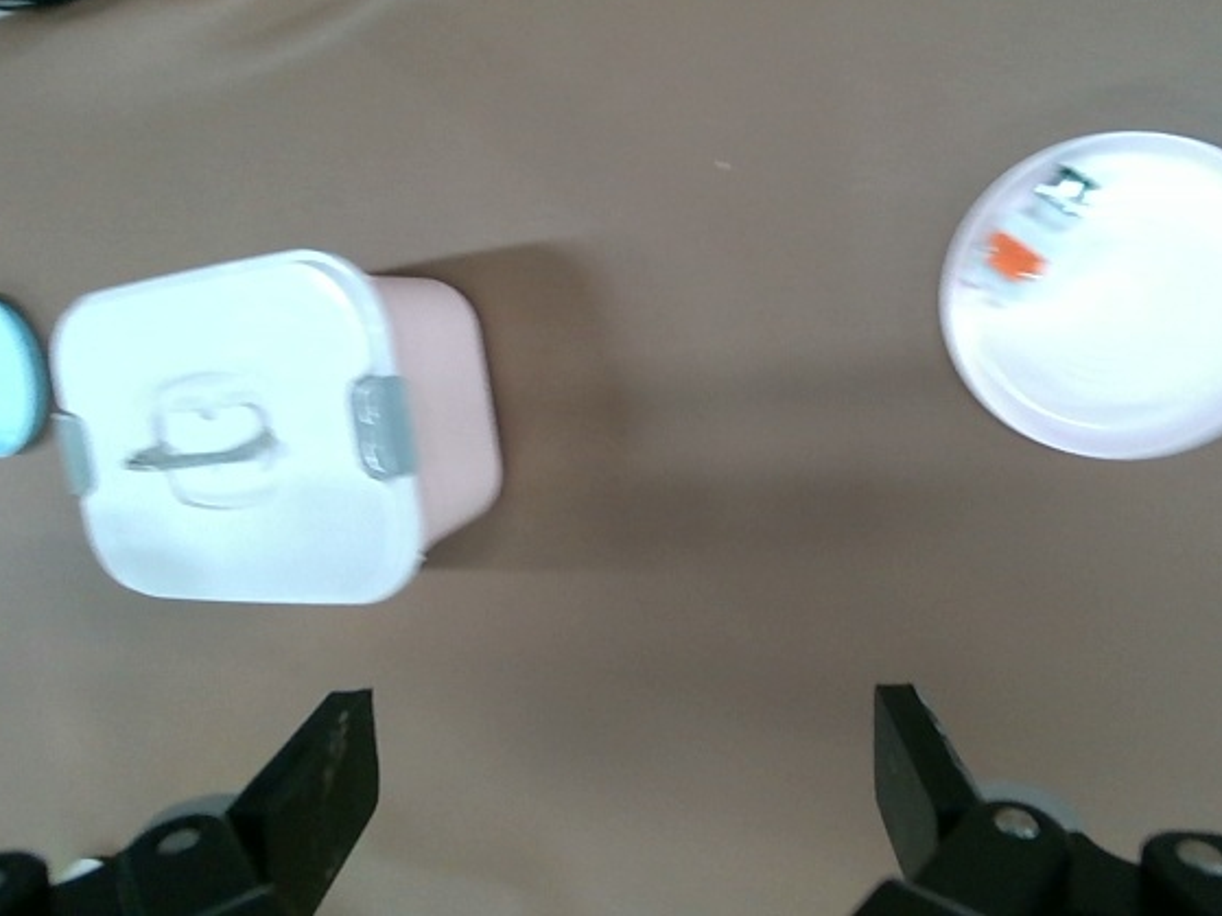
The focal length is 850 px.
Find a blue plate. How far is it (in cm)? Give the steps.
Pixel: (12, 379)
Edges: (12, 309), (12, 453)
Size in pixels = 453 - 309 = 144 px
Physical size ≈ 16.6 cm
Depth = focal length · physical size / size in pixels = 850 · 16.6 / 144 = 98.0 cm
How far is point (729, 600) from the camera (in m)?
0.624
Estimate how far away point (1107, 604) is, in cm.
52.0
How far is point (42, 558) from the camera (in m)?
0.977
